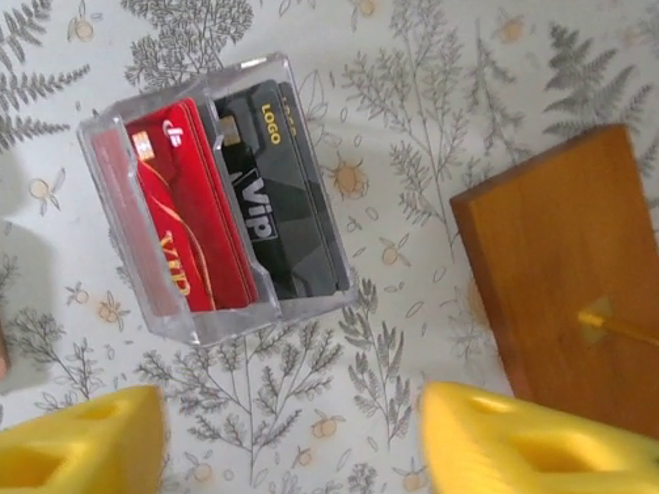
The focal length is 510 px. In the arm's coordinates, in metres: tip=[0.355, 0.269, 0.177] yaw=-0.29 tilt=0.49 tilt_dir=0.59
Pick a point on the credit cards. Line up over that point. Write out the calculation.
Credit cards: at (193, 207)
Going straight down, the gripper lands at: (191, 280)
Gap right in the image ~ 0.001 m
Gap up in the image ~ 0.032 m
Image right, in the arm's axes = (cos(yaw), sin(yaw)) = (cos(-0.29), sin(-0.29)) = (0.958, -0.286)
Image up, in the arm's axes = (-sin(yaw), cos(yaw)) = (0.286, 0.958)
Move = gap right * image right + gap up * image up = 0.001 * (0.958, -0.286) + 0.032 * (0.286, 0.958) = (0.010, 0.030) m
Goal = tip + move = (0.355, 0.269) + (0.010, 0.030) = (0.365, 0.299) m
Length of the move = sqrt(0.010**2 + 0.030**2) = 0.032 m
Lined up to begin with (within 0.02 m)? 0.032 >= 0.02, so no
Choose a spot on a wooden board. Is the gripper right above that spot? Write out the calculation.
Wooden board: at (573, 266)
Going straight down, the gripper lands at: (191, 280)
Gap right in the image ~ 0.224 m
Gap up in the image ~ -0.012 m (measured in the arm's xy plane; from this camera angle, the point appears above the landing spot)
Image right, in the arm's axes = (cos(yaw), sin(yaw)) = (cos(-0.29), sin(-0.29)) = (0.958, -0.286)
Image up, in the arm's axes = (-sin(yaw), cos(yaw)) = (0.286, 0.958)
Move = gap right * image right + gap up * image up = 0.224 * (0.958, -0.286) + (-0.012) * (0.286, 0.958) = (0.211, -0.076) m
Goal = tip + move = (0.355, 0.269) + (0.211, -0.076) = (0.566, 0.193) m
Length of the move = sqrt(0.211**2 + (-0.076)**2) = 0.224 m
Lined up (within 0.02 m)? 0.224 >= 0.02, so no
